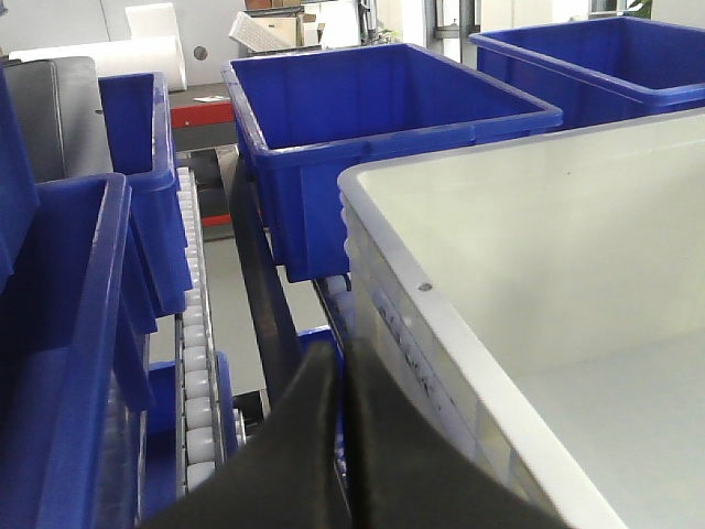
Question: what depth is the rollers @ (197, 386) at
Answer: 53.9 centimetres

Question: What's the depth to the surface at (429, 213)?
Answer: 39.3 centimetres

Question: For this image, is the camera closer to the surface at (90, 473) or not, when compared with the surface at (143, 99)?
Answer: yes

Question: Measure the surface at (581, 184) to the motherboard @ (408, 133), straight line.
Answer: motherboard not found

